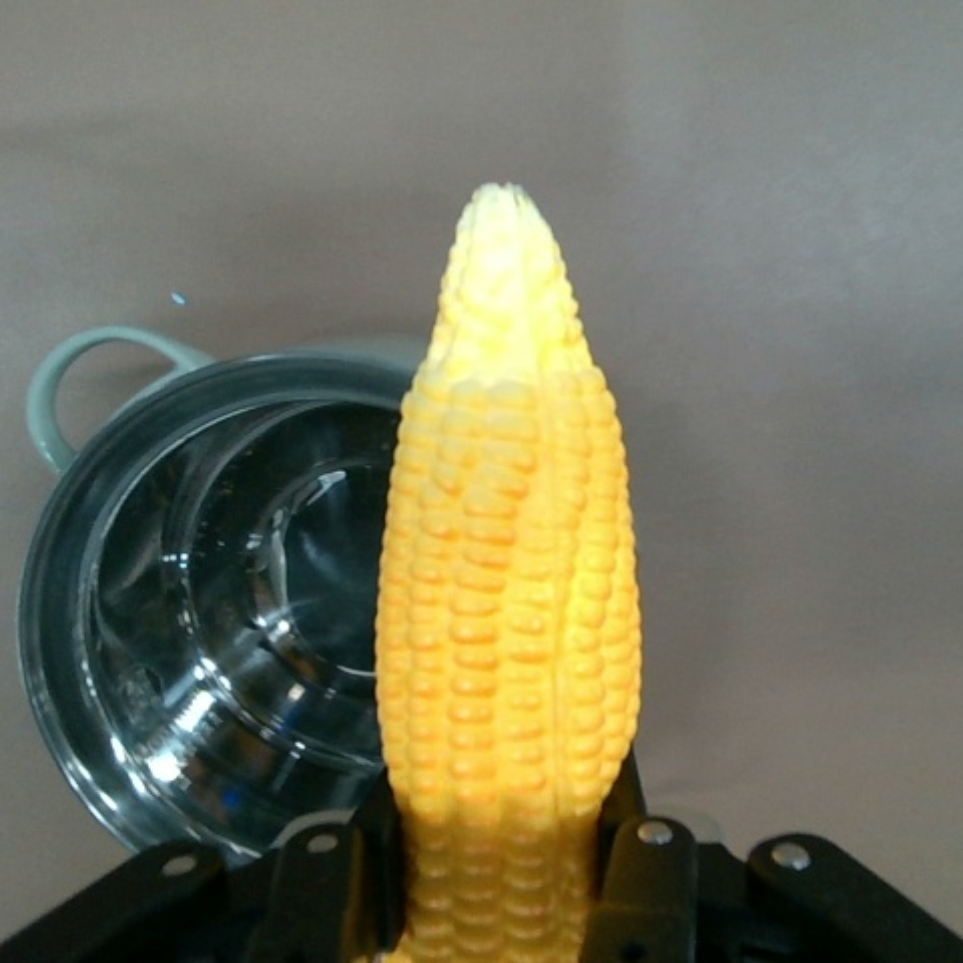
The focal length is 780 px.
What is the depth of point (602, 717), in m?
0.121
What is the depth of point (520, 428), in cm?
11.4
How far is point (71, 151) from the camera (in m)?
0.391
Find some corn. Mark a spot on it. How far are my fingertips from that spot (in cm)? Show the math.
Where the fingertips would meet: pixel (515, 767), depth: about 16.4 cm
Corn: pixel (510, 622), depth: about 11.4 cm
Forward = object depth - fingertip depth = 11.4 - 16.4 = -5.0 cm
Right of the fingertips: about 0.3 cm
Down from the fingertips: about -4.0 cm
Total distance = sqrt(forward^2 + right^2 + down^2) = sqrt((-5.0)^2 + 0.3^2 + (-4.0)^2) = 6.4 cm
